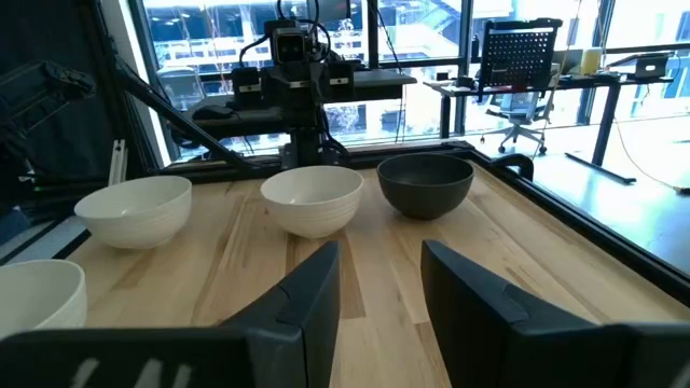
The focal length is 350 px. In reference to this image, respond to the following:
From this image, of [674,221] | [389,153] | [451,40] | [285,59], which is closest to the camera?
[285,59]

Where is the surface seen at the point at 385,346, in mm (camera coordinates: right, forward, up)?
(32, 330, -143)

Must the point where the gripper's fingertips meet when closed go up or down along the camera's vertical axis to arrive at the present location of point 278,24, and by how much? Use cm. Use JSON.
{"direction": "up", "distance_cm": 29.8}

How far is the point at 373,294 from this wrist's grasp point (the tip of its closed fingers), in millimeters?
305

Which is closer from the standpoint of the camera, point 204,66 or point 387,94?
point 387,94

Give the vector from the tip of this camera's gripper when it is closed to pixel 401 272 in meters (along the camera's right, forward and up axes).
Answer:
(0.051, 0.325, -0.078)

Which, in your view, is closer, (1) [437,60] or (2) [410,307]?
(2) [410,307]

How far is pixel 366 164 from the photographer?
79.8 cm

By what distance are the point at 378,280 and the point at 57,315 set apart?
30.4 centimetres

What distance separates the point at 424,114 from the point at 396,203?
3109 mm

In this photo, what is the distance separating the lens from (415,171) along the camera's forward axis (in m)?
0.62

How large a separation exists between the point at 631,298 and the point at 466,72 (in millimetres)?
3618

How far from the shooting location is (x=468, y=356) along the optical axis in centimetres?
7.4

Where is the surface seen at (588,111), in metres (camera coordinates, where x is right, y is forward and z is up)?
(2.539, 3.738, 0.891)

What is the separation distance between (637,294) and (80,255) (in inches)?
28.23

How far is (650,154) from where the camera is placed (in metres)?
3.18

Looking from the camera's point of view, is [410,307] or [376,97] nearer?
[410,307]

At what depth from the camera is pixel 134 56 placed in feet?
9.39

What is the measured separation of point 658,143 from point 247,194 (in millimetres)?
4219

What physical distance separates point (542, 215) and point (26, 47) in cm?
316.7

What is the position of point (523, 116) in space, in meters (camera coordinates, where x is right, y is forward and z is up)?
(1.780, 3.623, 0.804)

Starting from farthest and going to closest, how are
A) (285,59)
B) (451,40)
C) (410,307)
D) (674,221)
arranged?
(451,40) > (674,221) > (285,59) > (410,307)

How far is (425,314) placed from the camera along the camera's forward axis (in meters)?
0.37

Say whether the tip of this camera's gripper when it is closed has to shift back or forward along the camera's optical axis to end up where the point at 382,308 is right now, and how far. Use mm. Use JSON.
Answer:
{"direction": "forward", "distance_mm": 268}

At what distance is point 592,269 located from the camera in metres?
0.42

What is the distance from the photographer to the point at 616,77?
2478mm

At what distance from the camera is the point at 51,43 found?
2.34m
